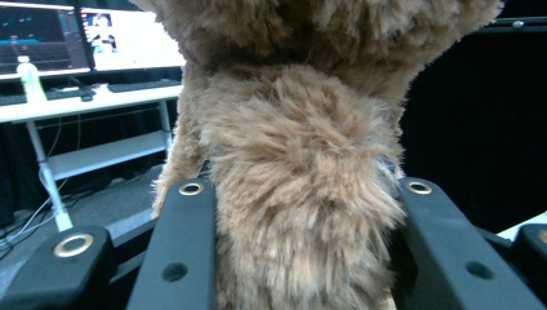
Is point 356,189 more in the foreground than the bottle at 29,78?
Yes
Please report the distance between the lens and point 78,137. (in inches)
67.2 inches
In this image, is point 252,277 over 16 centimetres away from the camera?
No
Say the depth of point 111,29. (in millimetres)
1676 millimetres
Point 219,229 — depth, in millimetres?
70 millimetres
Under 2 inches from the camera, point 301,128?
No
